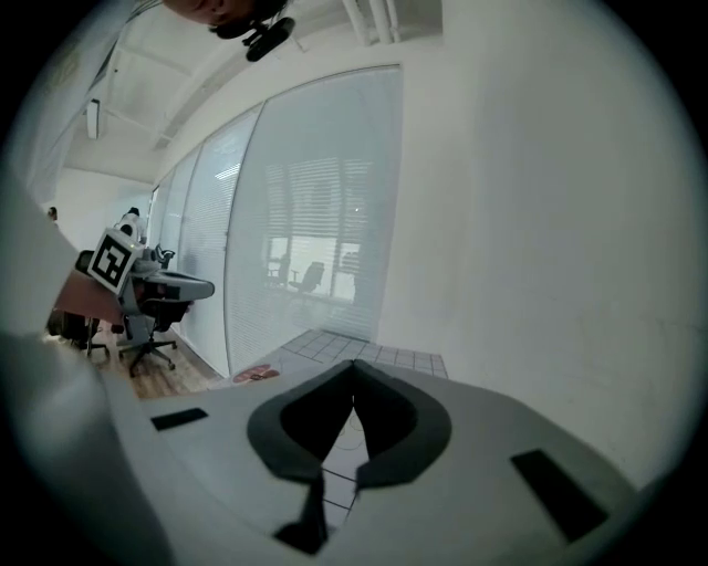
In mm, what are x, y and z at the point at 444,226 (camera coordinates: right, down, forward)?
(349, -203, 580)

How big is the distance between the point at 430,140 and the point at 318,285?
83.8 cm

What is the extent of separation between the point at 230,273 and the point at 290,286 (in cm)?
53.7

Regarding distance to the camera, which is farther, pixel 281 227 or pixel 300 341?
pixel 281 227

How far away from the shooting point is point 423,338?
0.620 m

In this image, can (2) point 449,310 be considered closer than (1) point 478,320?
No

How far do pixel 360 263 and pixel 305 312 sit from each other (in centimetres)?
36.7

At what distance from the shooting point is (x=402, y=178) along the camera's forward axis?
619 millimetres

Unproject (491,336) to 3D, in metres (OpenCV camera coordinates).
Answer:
(0.295, 0.124, 0.285)

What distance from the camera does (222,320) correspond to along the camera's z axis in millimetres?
1038

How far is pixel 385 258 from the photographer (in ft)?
2.181

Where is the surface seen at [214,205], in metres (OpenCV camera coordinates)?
(-1.108, -0.586, 1.029)

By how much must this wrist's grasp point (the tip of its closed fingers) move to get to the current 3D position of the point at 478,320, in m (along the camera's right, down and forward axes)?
(0.331, 0.054, 0.259)

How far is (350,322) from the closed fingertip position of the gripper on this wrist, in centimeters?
64.2

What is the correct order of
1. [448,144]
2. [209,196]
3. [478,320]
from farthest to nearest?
1. [209,196]
2. [448,144]
3. [478,320]

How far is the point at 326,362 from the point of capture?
0.528 meters

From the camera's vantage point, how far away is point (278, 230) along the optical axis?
0.829 metres

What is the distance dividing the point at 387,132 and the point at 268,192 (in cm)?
71.7

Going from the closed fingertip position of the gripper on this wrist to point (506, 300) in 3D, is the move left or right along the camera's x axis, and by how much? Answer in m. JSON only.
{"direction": "right", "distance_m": 0.312}

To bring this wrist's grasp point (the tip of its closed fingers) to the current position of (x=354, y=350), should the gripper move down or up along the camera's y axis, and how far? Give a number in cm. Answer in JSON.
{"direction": "down", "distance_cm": 23.0}

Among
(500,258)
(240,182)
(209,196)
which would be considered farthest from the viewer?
(209,196)

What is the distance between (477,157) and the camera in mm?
487

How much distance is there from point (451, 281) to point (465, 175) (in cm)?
43.9

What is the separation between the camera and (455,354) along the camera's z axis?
45.6cm

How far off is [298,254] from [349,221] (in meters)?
0.302

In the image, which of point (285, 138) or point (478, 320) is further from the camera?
point (285, 138)

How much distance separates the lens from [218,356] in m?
1.121
